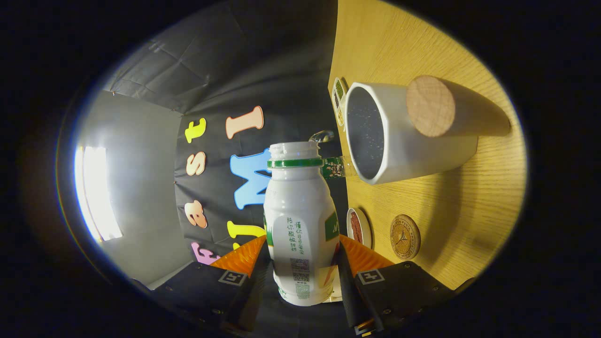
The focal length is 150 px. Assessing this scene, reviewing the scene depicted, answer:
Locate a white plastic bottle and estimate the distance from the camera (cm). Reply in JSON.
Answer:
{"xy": [299, 220], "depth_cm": 8.9}

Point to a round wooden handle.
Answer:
(431, 106)

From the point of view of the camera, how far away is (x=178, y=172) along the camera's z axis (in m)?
0.938

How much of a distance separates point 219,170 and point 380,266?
983 millimetres

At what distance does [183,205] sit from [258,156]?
2.623 ft

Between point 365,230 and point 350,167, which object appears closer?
point 365,230

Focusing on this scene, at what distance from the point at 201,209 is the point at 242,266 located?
1.059 m

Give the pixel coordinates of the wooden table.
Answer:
(469,206)

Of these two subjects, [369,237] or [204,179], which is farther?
[204,179]

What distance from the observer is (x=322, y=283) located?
0.098 metres

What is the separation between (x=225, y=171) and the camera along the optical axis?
851 mm

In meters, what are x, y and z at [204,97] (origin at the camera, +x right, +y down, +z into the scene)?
(-0.704, -0.621, 0.775)

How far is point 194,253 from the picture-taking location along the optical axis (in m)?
0.847

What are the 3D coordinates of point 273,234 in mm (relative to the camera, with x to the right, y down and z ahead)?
(-21, 45, 94)

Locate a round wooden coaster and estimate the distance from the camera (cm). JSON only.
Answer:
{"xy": [404, 237], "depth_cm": 15.7}

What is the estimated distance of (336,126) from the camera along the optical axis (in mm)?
755

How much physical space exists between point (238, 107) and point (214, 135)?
273 mm

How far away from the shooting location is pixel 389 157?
68mm

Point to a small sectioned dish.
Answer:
(338,101)

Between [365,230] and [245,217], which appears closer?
[365,230]

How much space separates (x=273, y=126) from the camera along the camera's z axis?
0.813 m

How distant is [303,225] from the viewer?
89 millimetres

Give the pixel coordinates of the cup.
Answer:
(399, 136)
